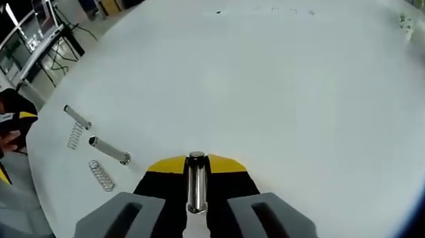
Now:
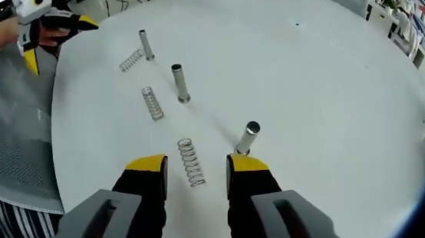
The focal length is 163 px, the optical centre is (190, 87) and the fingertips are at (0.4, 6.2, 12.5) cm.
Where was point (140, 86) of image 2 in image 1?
[87, 162]
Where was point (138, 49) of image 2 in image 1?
[75, 122]
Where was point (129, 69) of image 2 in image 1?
[76, 145]
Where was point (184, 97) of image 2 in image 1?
[123, 159]
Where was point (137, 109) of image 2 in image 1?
[91, 185]
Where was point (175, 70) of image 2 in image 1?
[93, 143]
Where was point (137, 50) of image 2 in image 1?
[76, 123]
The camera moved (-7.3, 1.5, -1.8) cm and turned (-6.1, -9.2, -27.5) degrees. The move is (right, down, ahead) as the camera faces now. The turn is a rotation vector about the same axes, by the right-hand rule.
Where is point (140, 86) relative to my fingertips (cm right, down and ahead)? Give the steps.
Same point in image 1: (87, 162)
Lens distortion: too large to triangulate
Depth ≈ 24.3 cm
Right of the camera ≈ -7.7 cm
Down from the camera ≈ 0.0 cm
Offset = (right, down, depth) - fingertips = (-7.7, 0.0, 24.3) - (0.4, 6.2, 12.5) = (-8.1, -6.2, 11.8) cm
Between the fingers? no
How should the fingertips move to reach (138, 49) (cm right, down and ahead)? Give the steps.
Same point in image 1: (75, 122)
Lens distortion: too large to triangulate
Depth ≈ 29.1 cm
Right of the camera ≈ -9.8 cm
Down from the camera ≈ -7.1 cm
Offset = (right, down, depth) - fingertips = (-9.8, -7.1, 29.1) - (0.4, 6.2, 12.5) = (-10.2, -13.3, 16.6) cm
Between the fingers? no
